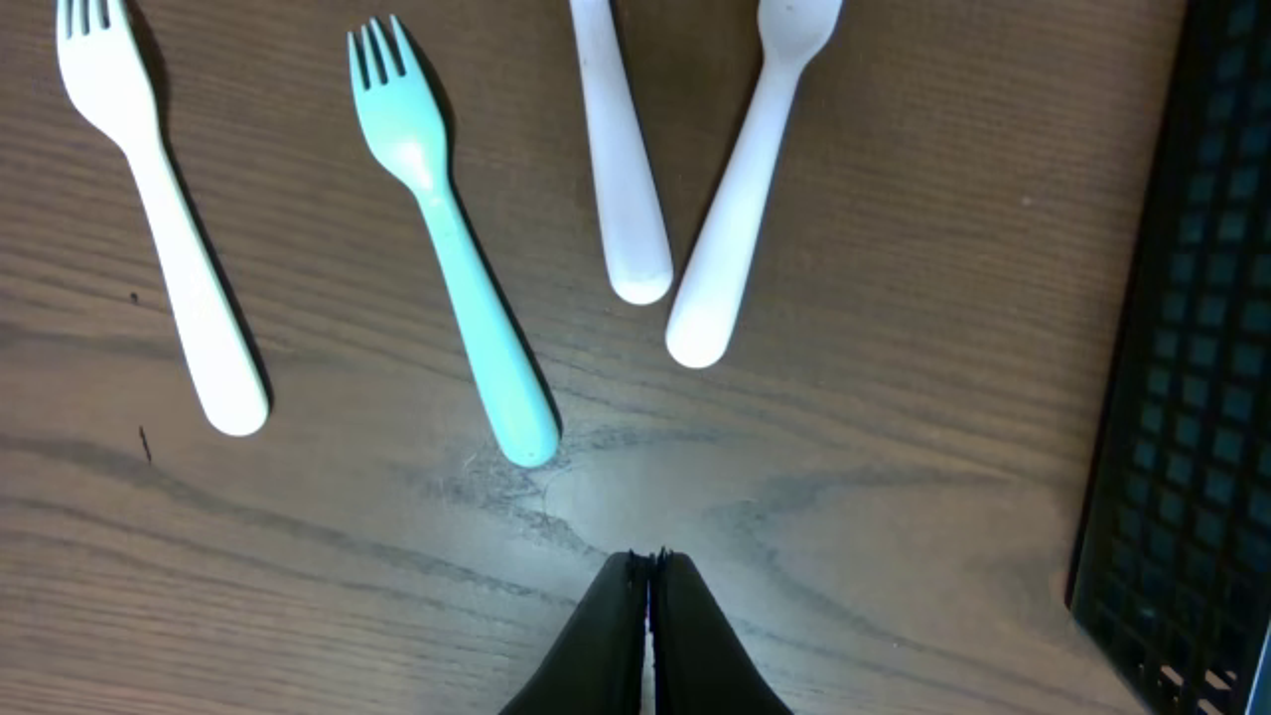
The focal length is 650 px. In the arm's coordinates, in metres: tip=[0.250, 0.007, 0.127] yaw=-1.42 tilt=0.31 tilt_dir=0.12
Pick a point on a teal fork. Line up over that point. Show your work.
Teal fork: pixel (400, 116)
Going straight down, the gripper lands at: (634, 396)
Offset right in the image: about -0.077 m
Offset up in the image: about 0.095 m
Image right, in the arm's axes = (cos(yaw), sin(yaw)) = (cos(-1.42), sin(-1.42)) = (0.150, -0.989)
Image up, in the arm's axes = (-sin(yaw), cos(yaw)) = (0.989, 0.150)
Move = offset right * image right + offset up * image up = -0.077 * (0.150, -0.989) + 0.095 * (0.989, 0.150) = (0.082, 0.090) m
Goal = tip + move = (0.250, 0.007) + (0.082, 0.090) = (0.332, 0.097) m
Distance to move = sqrt(0.082^2 + 0.090^2) = 0.122 m
Lined up already (within 0.02 m)? 0.122 >= 0.02, so no
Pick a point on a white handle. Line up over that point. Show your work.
White handle: pixel (632, 229)
Going straight down, the gripper lands at: (634, 396)
Offset right in the image: about -0.001 m
Offset up in the image: about 0.059 m
Image right, in the arm's axes = (cos(yaw), sin(yaw)) = (cos(-1.42), sin(-1.42)) = (0.150, -0.989)
Image up, in the arm's axes = (-sin(yaw), cos(yaw)) = (0.989, 0.150)
Move = offset right * image right + offset up * image up = -0.001 * (0.150, -0.989) + 0.059 * (0.989, 0.150) = (0.058, 0.010) m
Goal = tip + move = (0.250, 0.007) + (0.058, 0.010) = (0.308, 0.017) m
Distance to move = sqrt(0.058^2 + 0.010^2) = 0.059 m
Lined up already (within 0.02 m)? 0.059 >= 0.02, so no
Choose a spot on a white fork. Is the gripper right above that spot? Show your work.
White fork: pixel (100, 58)
Going straight down, the gripper lands at: (634, 396)
Offset right in the image: about -0.173 m
Offset up in the image: about 0.111 m
Image right, in the arm's axes = (cos(yaw), sin(yaw)) = (cos(-1.42), sin(-1.42)) = (0.150, -0.989)
Image up, in the arm's axes = (-sin(yaw), cos(yaw)) = (0.989, 0.150)
Move = offset right * image right + offset up * image up = -0.173 * (0.150, -0.989) + 0.111 * (0.989, 0.150) = (0.084, 0.188) m
Goal = tip + move = (0.250, 0.007) + (0.084, 0.188) = (0.334, 0.195) m
Distance to move = sqrt(0.084^2 + 0.188^2) = 0.206 m
Lined up (within 0.02 m)? 0.206 >= 0.02, so no
